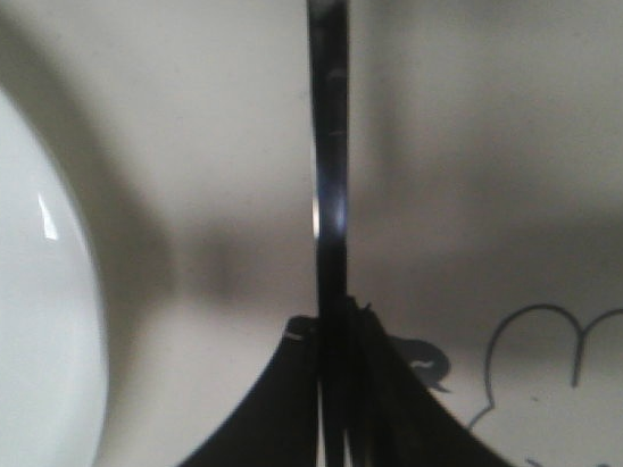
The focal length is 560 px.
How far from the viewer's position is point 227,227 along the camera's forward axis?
0.145m

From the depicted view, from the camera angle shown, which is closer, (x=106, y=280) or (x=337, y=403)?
(x=337, y=403)

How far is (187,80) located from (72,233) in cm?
4.5

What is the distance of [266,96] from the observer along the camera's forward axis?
13.8 centimetres

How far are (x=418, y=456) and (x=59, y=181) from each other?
10.2cm

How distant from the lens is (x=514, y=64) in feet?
0.446

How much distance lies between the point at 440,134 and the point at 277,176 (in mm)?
43

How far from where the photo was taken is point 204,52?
13.6 centimetres

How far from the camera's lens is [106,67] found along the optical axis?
136mm

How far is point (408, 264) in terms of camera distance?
14.8cm

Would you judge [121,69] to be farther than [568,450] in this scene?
No

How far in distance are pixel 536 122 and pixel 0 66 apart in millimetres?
131

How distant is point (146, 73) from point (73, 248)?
4.5 centimetres

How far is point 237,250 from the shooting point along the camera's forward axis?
147 mm

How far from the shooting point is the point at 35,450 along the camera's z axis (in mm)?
156

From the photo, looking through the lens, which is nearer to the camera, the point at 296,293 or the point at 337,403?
the point at 337,403

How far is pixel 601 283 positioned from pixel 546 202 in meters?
0.027

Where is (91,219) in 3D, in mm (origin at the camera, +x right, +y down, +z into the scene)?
(-56, -4, 144)

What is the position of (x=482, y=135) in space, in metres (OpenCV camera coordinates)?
(0.043, -0.025, 0.140)

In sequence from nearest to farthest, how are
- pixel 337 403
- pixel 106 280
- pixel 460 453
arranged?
pixel 460 453 < pixel 337 403 < pixel 106 280

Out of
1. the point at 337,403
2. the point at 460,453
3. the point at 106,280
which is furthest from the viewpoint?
the point at 106,280

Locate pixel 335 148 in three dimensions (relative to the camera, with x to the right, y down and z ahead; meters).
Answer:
(0.005, -0.017, 0.111)

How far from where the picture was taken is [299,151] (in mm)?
142
